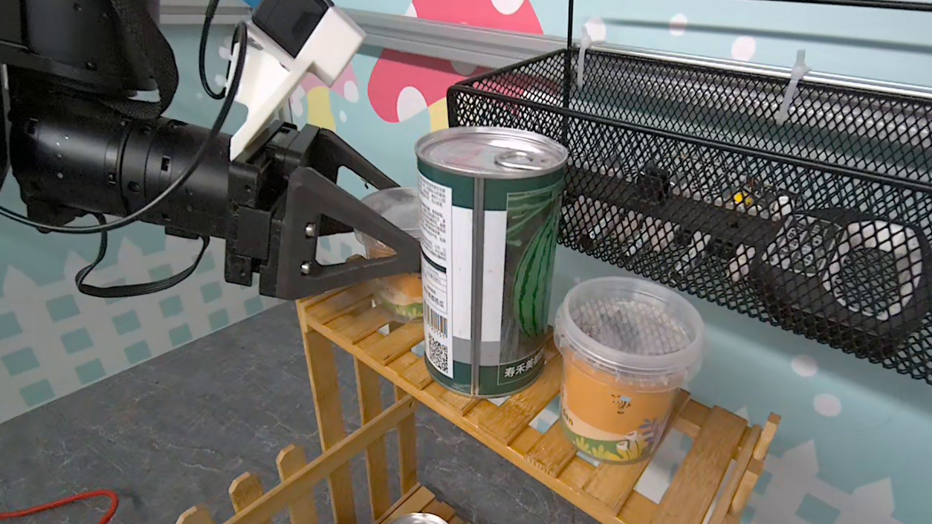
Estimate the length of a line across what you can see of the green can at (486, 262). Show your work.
Real size ≈ 6.6 cm
Edge pixels: (423, 262), (553, 262)
Size in pixels = 553 - 423 = 130 px
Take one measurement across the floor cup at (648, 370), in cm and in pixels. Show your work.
Real size ≈ 5.9 cm
Edge pixels: (562, 370), (696, 370)
Size in pixels = 696 - 562 = 134 px
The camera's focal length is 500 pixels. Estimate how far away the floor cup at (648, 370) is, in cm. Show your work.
Distance from the camera = focal length × real size / size in pixels = 500 × 5.9 / 134 = 22.0 cm
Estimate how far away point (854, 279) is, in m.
0.269
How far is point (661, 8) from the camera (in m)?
0.411
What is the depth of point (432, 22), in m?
0.521
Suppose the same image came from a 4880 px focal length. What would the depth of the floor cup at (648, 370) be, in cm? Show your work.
Distance from the camera = focal length × real size / size in pixels = 4880 × 5.9 / 134 = 214.9 cm
